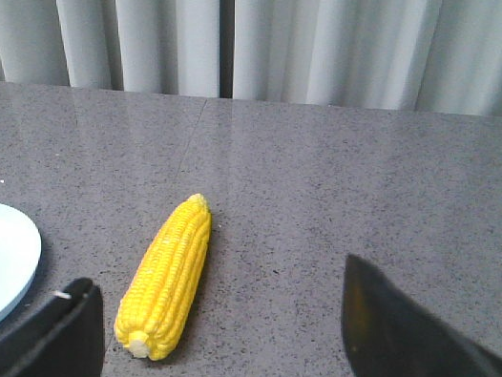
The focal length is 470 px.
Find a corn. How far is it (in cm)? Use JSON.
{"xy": [155, 305], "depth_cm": 33.3}
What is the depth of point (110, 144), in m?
0.61
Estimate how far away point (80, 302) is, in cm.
9.9
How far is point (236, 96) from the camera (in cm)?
73.2
